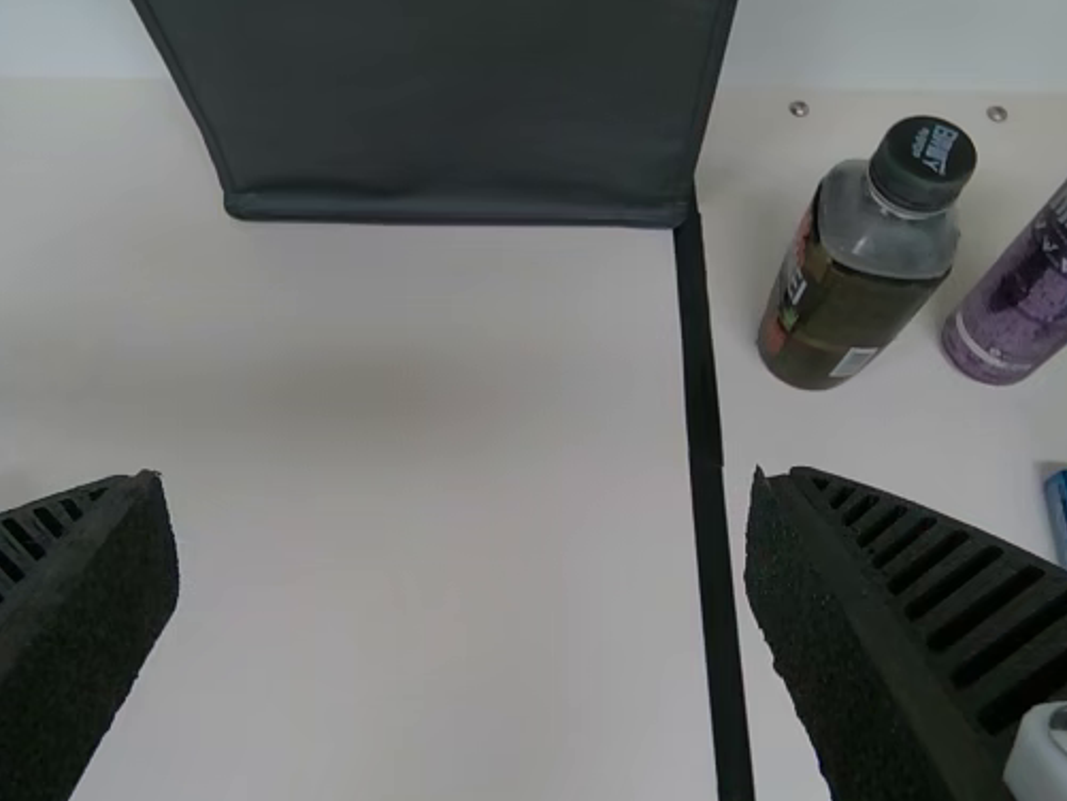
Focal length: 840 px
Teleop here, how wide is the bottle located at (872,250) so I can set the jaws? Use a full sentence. The width across the bottle located at (872,250) works out to 7 cm.
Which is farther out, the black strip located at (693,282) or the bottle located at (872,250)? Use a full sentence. Between the black strip located at (693,282) and the bottle located at (872,250), the object deeper in the scene is the black strip.
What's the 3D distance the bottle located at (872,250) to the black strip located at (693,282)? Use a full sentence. A straight line from the bottle located at (872,250) to the black strip located at (693,282) would be 15 cm long.
